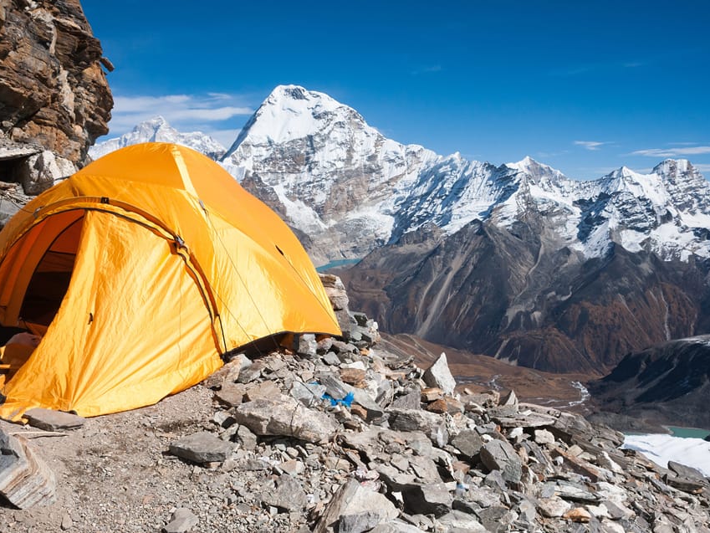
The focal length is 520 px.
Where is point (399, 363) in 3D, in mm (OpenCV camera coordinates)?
(1253, 2712, 14501)

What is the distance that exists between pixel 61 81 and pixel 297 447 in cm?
2231

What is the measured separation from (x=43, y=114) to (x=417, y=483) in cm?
2285

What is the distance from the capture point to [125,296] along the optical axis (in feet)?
31.5

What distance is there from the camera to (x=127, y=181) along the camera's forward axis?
429 inches

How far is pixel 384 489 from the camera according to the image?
710 cm

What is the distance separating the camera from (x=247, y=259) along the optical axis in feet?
36.6

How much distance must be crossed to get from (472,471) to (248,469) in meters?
3.78

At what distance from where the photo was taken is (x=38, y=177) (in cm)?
1699

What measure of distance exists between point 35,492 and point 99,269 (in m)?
4.46

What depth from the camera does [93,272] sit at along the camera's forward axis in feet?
31.8

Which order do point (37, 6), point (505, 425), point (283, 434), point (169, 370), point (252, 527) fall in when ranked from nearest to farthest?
1. point (252, 527)
2. point (283, 434)
3. point (169, 370)
4. point (505, 425)
5. point (37, 6)

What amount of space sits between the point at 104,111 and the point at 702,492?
31285 millimetres

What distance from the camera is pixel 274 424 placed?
779 cm

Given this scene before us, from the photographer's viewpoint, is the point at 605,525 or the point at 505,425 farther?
the point at 505,425

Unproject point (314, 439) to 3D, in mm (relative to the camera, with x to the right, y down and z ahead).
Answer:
(-586, 2576, 7825)

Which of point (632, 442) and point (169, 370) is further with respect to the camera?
point (632, 442)

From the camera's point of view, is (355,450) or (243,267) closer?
(355,450)

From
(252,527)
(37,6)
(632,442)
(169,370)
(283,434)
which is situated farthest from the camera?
(632,442)

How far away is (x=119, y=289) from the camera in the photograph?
9616mm

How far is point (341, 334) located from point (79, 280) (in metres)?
5.73

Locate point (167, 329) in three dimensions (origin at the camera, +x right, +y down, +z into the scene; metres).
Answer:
(-3.37, 1.14, 9.76)

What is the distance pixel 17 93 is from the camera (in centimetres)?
2093
